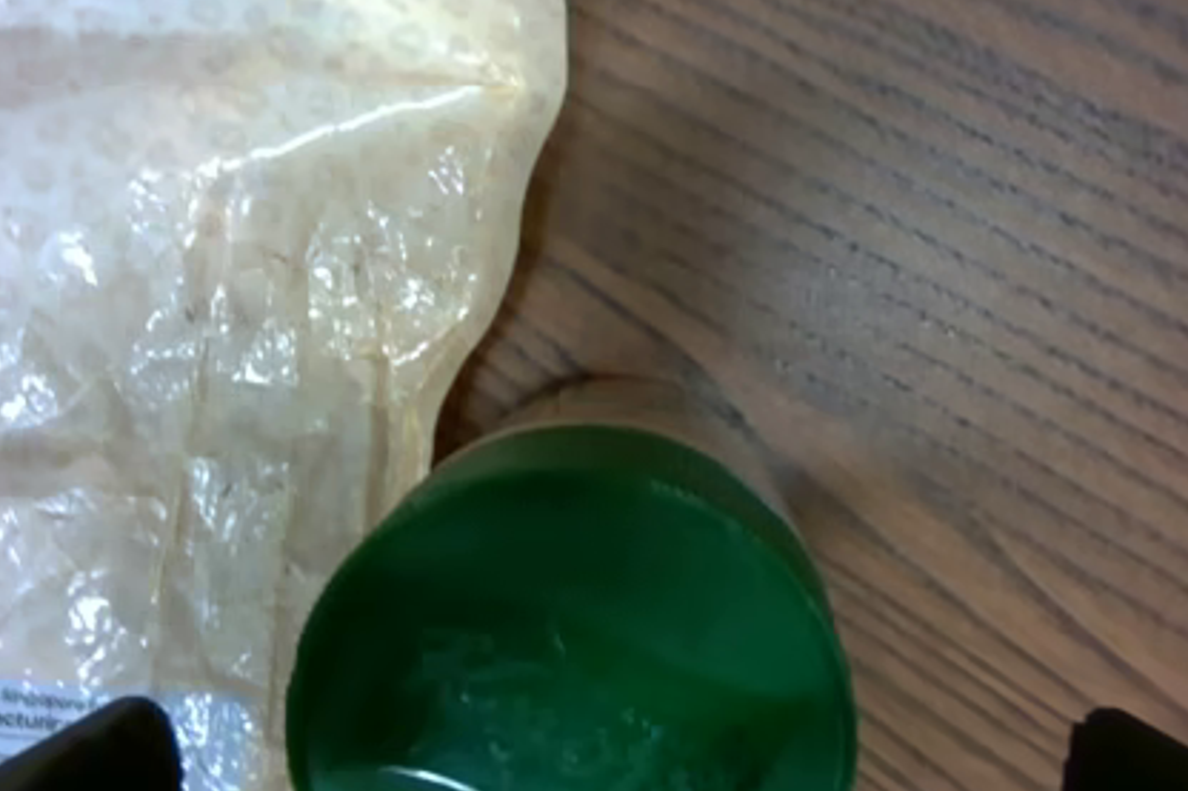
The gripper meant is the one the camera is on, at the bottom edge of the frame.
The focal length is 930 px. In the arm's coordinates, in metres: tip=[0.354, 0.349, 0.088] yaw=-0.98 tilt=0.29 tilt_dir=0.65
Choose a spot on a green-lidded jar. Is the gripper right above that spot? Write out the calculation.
Green-lidded jar: at (572, 698)
Where the gripper would land: (642, 718)
Error right in the image: about -0.008 m
Error up in the image: about 0.003 m
Image right, in the arm's axes = (cos(yaw), sin(yaw)) = (cos(-0.98), sin(-0.98)) = (0.557, -0.830)
Image up, in the arm's axes = (-sin(yaw), cos(yaw)) = (0.830, 0.557)
Move = error right * image right + error up * image up = -0.008 * (0.557, -0.830) + 0.003 * (0.830, 0.557) = (-0.002, 0.008) m
New position = tip + move = (0.354, 0.349) + (-0.002, 0.008) = (0.352, 0.357) m
Distance to move = sqrt((-0.002)^2 + 0.008^2) = 0.008 m
Lined up (within 0.02 m)? 0.008 < 0.02, so yes
